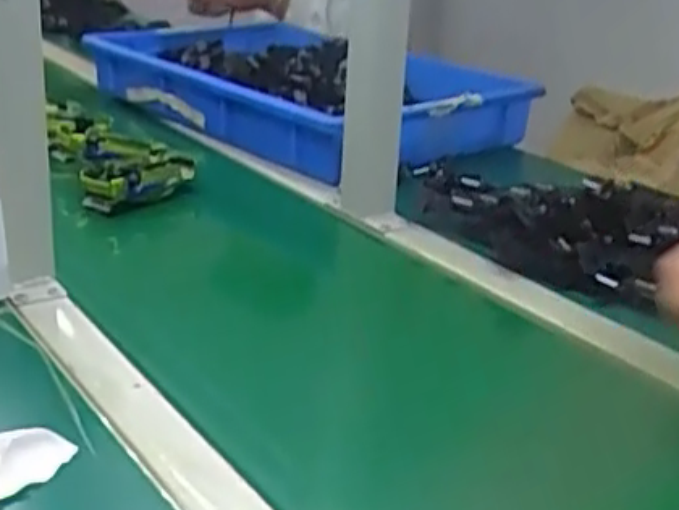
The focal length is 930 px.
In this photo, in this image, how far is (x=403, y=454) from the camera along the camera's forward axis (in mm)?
1104

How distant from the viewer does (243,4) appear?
4.915 ft

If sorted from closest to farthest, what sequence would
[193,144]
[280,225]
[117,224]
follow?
1. [117,224]
2. [280,225]
3. [193,144]

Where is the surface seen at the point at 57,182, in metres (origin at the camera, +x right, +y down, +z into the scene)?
(-0.329, -0.085, 1.078)

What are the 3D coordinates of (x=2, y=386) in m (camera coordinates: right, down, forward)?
(-0.228, 0.089, 0.627)

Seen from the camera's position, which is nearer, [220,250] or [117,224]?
[117,224]

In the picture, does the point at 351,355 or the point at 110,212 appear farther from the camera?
the point at 351,355

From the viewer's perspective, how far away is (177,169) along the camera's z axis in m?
0.941

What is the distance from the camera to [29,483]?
0.494 metres

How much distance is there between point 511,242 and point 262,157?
337mm

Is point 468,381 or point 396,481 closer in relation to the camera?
point 468,381

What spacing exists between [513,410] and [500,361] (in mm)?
73

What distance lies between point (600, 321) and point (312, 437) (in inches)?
18.93

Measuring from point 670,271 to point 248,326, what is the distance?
0.582m

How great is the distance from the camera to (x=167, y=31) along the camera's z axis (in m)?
1.485

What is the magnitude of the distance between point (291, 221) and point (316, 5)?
60.0cm

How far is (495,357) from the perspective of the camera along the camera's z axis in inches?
36.43

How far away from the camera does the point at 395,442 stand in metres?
1.106

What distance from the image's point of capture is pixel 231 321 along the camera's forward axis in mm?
1067

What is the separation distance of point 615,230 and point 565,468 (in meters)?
0.258

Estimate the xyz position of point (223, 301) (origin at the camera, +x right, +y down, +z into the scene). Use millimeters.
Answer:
(-131, 53, 1054)

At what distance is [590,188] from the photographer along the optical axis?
34.67 inches

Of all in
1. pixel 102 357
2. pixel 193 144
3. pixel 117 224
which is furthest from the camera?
pixel 193 144
